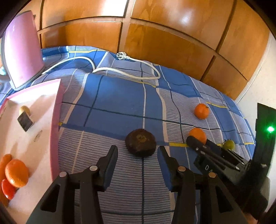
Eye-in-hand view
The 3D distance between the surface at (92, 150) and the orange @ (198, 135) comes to 174 mm.
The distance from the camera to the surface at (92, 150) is 133 mm.
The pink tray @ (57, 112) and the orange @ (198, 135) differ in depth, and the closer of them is the pink tray.
